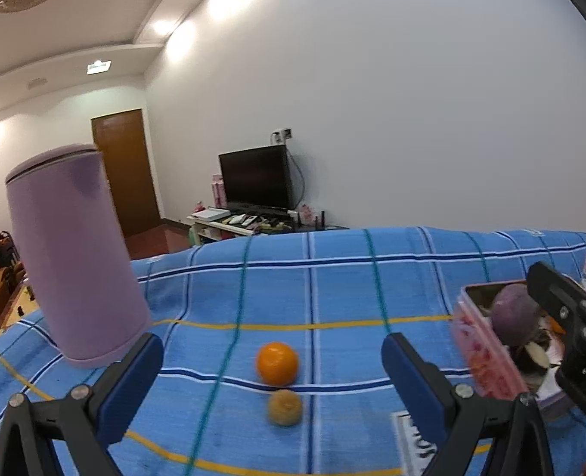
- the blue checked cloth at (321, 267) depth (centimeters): 30.8
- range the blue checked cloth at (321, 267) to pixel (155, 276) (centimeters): 23.6
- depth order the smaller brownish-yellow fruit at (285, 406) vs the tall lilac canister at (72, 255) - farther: tall lilac canister
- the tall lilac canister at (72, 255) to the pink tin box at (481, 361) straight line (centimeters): 37.8
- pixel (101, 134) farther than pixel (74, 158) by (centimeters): 298.0
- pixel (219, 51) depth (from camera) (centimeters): 196.0
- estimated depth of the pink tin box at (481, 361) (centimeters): 16.0
